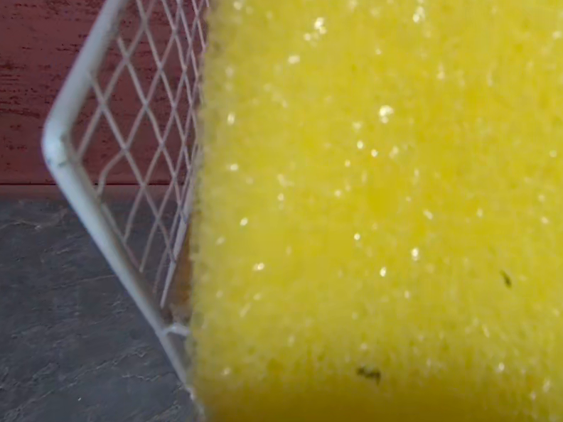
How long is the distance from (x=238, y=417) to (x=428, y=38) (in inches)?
2.22

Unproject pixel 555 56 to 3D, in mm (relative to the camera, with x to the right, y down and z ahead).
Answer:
(30, -16, 46)

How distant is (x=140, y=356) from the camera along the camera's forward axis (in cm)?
56.8

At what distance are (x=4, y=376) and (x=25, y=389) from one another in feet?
0.09

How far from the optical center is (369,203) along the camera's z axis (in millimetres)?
59

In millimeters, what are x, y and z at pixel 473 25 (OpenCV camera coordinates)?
(21, -19, 47)

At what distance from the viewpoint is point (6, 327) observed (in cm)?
59.4

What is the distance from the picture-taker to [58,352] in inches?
22.75

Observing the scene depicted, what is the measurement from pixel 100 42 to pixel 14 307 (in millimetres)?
573

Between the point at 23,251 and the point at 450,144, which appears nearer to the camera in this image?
the point at 450,144

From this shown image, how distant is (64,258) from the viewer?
0.63 m

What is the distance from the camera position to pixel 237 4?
2.26 inches

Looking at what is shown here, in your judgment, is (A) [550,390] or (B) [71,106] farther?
(B) [71,106]

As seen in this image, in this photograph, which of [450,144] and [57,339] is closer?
[450,144]

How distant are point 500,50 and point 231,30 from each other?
32 millimetres

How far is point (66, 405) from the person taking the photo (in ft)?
1.81

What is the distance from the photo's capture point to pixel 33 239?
644mm

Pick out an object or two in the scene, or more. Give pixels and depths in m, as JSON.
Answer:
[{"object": "yellow sponge", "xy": [452, 117], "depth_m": 0.052}]
